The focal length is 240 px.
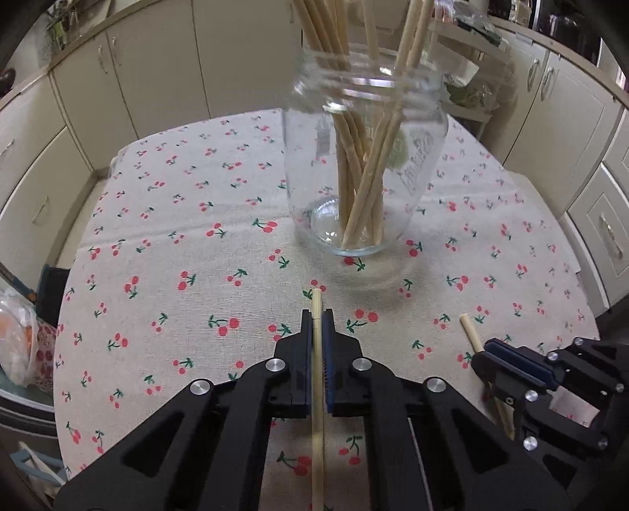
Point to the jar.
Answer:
(365, 165)

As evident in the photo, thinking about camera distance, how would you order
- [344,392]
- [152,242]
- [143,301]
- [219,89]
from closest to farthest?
[344,392]
[143,301]
[152,242]
[219,89]

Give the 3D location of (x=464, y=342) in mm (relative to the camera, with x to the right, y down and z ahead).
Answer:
(96, 55, 126)

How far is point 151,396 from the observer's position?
0.10 metres

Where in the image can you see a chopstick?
[316, 393]

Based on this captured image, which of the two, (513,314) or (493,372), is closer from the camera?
(493,372)

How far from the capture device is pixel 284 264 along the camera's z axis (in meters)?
0.16

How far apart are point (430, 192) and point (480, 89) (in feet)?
2.42

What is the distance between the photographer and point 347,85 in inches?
2.74

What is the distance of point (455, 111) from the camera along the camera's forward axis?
0.61m

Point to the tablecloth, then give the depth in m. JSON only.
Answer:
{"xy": [165, 219], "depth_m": 0.173}

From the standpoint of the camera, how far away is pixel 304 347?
0.301 ft

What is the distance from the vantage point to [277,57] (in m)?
0.64

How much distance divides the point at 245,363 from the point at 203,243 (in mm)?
90

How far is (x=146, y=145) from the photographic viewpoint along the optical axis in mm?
240

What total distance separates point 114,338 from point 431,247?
0.23 metres

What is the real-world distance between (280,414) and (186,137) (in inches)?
12.06

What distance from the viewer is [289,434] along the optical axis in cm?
9.8

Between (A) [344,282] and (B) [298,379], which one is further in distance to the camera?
(A) [344,282]

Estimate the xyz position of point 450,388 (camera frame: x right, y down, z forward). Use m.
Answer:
(0.046, 0.044, 0.062)
